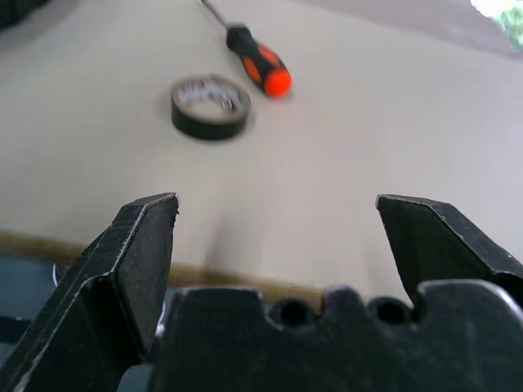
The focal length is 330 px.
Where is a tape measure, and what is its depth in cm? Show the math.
Location: (209, 106)
Opposite edges: (172, 107), (249, 107)
Span in the image = 249 - 172 = 77 px
Actual span ≈ 4.9 cm
Distance from the camera = focal length · actual span / span in the image = 330 · 4.9 / 77 = 21.0 cm
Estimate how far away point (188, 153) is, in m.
0.19
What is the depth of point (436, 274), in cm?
7.2
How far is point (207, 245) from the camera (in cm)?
15.2
